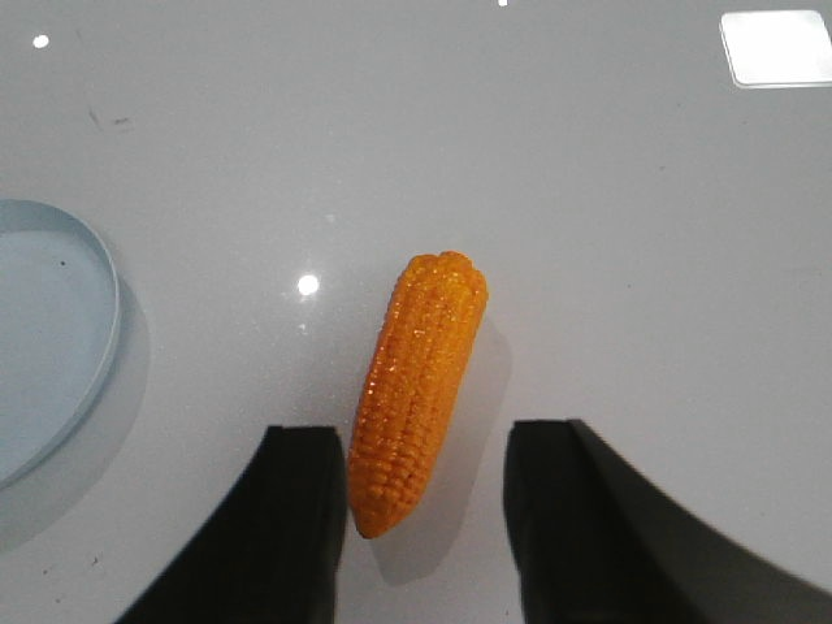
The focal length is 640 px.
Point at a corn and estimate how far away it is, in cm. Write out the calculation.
Location: (440, 295)
Edge pixels: (365, 537), (453, 252)
Size in the image = sqrt((453 - 365)^2 + (537 - 252)^2) = 298 px
Physical size: about 13.8 cm
Depth = focal length * physical size / size in the image = 640 * 13.8 / 298 = 29.6 cm
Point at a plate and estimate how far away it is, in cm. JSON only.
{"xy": [59, 280], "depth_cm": 37.9}
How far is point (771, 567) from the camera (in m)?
0.07
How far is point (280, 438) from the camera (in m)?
0.11
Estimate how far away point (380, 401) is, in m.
0.28
